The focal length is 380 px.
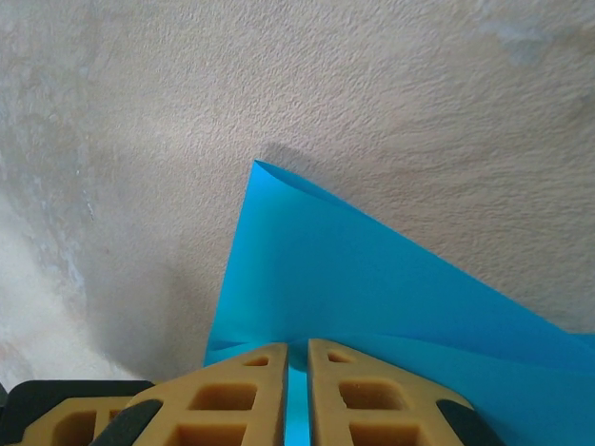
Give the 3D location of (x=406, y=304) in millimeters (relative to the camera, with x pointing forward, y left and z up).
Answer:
(71, -21, -16)

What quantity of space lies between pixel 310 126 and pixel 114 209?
8.4cm

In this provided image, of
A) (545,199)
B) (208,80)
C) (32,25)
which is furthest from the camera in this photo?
(32,25)

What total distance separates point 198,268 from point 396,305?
6.1cm

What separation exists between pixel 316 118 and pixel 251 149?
1.9 centimetres

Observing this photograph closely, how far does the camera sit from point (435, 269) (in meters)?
0.067

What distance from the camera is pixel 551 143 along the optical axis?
53 millimetres

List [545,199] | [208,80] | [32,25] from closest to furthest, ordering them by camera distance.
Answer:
1. [545,199]
2. [208,80]
3. [32,25]

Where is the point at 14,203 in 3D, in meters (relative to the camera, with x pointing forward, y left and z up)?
(0.175, 0.133, 0.009)

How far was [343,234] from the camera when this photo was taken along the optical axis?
76 millimetres

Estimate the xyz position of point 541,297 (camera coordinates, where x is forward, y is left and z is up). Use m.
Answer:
(0.060, -0.039, -0.012)

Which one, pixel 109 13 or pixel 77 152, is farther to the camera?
pixel 77 152

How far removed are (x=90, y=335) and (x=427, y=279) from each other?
0.163 metres

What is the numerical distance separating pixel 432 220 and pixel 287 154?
0.032m

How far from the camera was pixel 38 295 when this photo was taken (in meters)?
0.195

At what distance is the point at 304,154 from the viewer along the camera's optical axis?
0.077 m

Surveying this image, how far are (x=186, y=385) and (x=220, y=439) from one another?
0.013 meters

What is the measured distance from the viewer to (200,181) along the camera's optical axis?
97 millimetres

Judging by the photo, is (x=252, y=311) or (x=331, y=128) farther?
(x=252, y=311)

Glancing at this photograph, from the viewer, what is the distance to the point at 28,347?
23.7cm

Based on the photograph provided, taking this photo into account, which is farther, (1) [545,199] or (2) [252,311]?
(2) [252,311]

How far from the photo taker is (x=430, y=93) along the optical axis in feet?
0.197

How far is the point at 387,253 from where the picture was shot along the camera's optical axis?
72 mm
